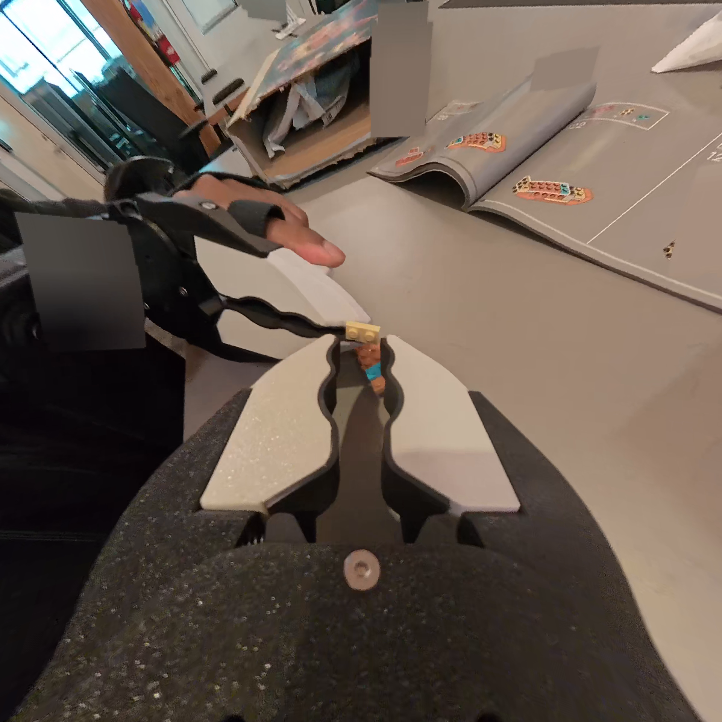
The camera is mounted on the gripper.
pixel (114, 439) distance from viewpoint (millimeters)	221
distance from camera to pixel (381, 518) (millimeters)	161
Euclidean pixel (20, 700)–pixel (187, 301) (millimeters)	186
